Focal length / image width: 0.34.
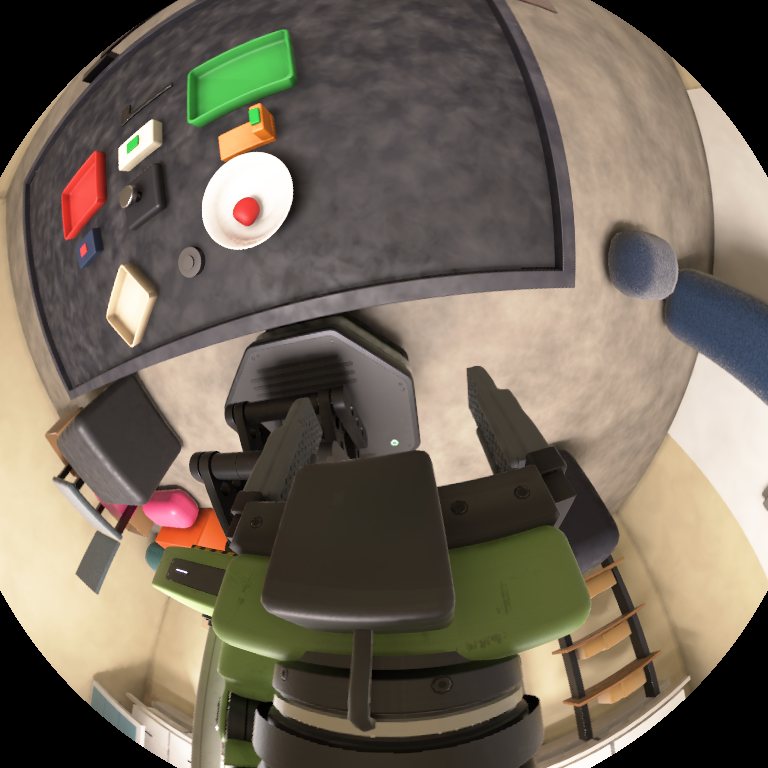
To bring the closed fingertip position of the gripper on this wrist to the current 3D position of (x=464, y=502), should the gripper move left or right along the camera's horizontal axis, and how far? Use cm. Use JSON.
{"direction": "right", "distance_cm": 1.8}

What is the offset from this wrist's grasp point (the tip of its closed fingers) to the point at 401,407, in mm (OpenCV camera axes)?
(39, 47, 484)

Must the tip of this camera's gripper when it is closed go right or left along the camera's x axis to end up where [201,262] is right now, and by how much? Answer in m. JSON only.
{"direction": "left", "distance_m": 0.294}

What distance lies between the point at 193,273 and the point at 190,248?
0.04m

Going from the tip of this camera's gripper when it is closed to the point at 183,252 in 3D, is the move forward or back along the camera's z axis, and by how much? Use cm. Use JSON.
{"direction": "forward", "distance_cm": 14.4}

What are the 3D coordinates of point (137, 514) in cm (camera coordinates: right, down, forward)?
(-207.2, 109.7, 131.0)

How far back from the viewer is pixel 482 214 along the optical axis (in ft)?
1.02

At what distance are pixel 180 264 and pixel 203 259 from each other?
4.7 cm

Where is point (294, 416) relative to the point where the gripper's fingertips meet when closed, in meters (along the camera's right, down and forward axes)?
(-0.053, 0.007, -0.019)

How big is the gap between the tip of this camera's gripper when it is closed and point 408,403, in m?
0.48

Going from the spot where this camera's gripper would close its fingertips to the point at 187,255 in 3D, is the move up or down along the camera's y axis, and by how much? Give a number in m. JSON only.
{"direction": "up", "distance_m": 0.219}

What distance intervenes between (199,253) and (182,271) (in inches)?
1.87

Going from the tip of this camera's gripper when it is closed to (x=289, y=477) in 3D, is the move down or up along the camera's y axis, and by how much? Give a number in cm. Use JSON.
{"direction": "down", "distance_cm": 3.3}

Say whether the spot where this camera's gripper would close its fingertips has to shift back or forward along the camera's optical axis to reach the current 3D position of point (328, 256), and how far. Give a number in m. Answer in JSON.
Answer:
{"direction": "forward", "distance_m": 0.185}

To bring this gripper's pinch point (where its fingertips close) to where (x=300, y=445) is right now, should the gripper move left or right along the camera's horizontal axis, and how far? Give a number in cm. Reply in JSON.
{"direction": "left", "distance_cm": 4.7}

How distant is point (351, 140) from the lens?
0.832ft

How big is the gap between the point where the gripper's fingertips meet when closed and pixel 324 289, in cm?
27.5

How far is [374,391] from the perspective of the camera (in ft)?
2.02

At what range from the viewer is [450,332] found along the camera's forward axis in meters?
0.80

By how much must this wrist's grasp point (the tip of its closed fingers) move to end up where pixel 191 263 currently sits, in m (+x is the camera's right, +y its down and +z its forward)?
(-0.312, -0.204, 0.153)
